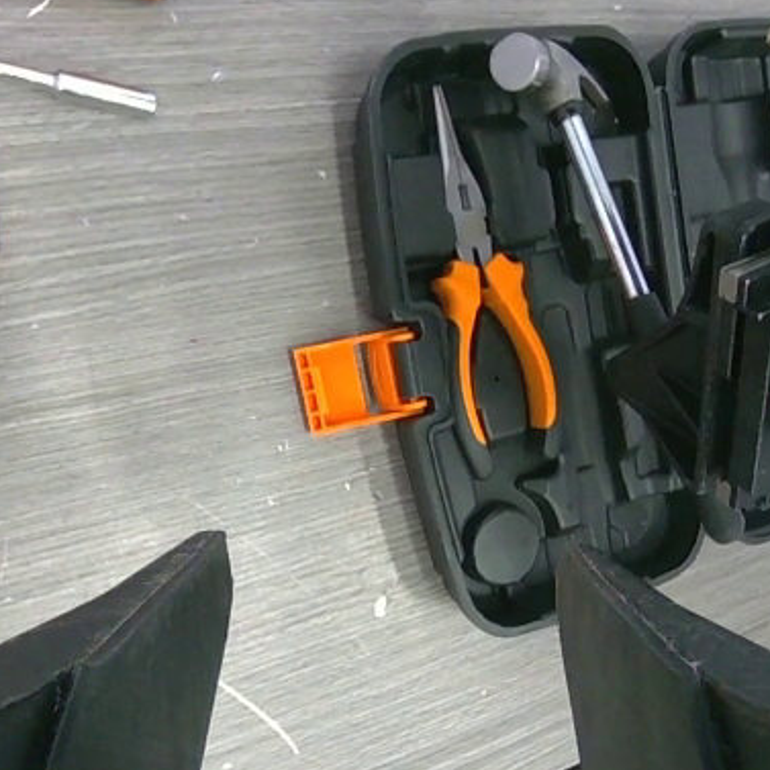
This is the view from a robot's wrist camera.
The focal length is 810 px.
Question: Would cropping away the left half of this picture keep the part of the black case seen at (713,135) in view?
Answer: Yes.

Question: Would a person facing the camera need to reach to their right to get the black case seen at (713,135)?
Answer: No.

